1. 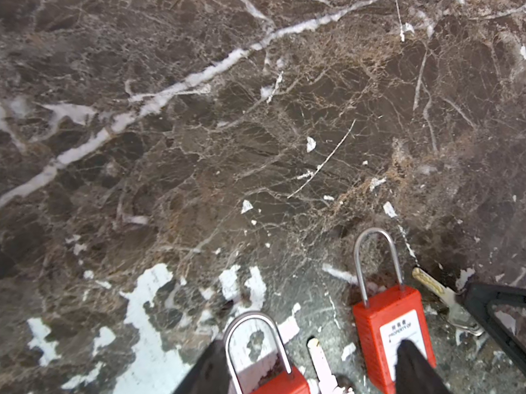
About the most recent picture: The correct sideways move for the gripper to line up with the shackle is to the right.
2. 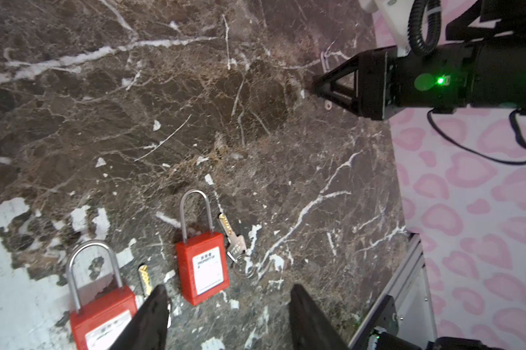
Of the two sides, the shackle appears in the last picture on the left.
